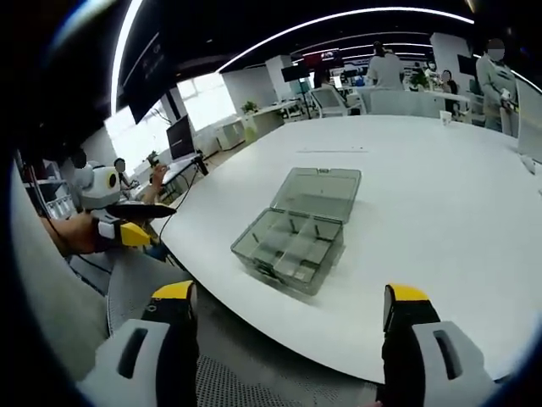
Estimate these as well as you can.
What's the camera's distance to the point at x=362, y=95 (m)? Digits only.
1.52
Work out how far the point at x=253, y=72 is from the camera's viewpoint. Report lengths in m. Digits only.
4.70
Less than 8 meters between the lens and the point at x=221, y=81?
Yes
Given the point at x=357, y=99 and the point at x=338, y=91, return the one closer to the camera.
point at x=338, y=91
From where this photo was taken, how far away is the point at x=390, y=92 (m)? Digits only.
0.81
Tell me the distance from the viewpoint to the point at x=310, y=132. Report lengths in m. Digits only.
0.93
